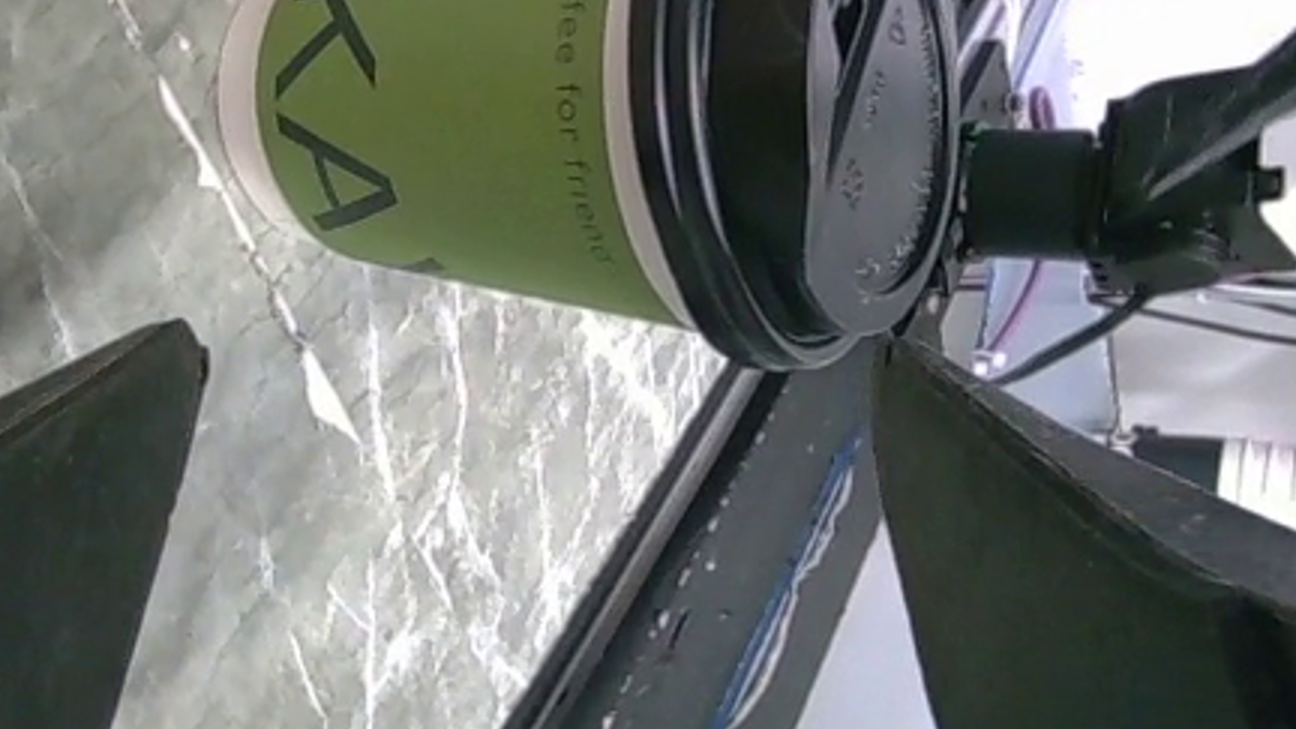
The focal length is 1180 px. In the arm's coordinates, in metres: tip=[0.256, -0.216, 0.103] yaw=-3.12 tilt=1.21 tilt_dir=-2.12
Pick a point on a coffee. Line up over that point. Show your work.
Coffee: at (490, 109)
Spot straight below the gripper: (99, 325)
Offset right in the picture ~ 0.016 m
Offset up in the picture ~ 0.035 m
Picture right, in the arm's axes = (cos(yaw), sin(yaw)) = (cos(-3.12), sin(-3.12)) = (-1.000, -0.022)
Picture up, in the arm's axes = (-sin(yaw), cos(yaw)) = (0.022, -1.000)
Move = offset right * picture right + offset up * picture up = 0.016 * (-1.000, -0.022) + 0.035 * (0.022, -1.000) = (-0.015, -0.035) m
Target = tip + move = (0.256, -0.216) + (-0.015, -0.035) = (0.241, -0.251) m
Length of the move = sqrt((-0.015)**2 + (-0.035)**2) = 0.038 m
Lined up before moving (within 0.02 m)? 0.038 >= 0.02, so no
